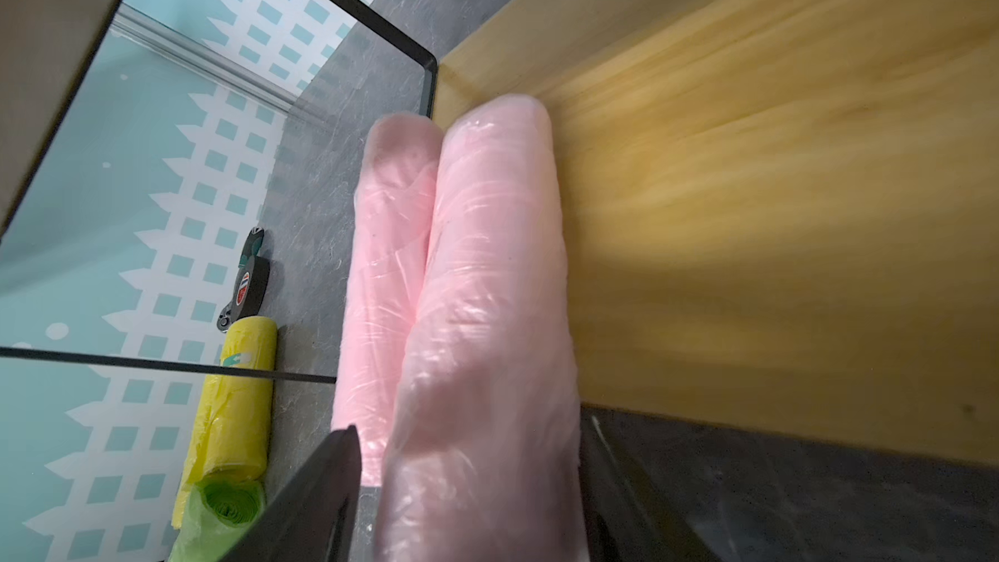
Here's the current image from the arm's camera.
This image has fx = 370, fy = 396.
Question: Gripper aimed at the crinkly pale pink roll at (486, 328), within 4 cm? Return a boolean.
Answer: true

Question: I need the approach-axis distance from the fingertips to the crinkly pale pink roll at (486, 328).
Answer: ~1.3 cm

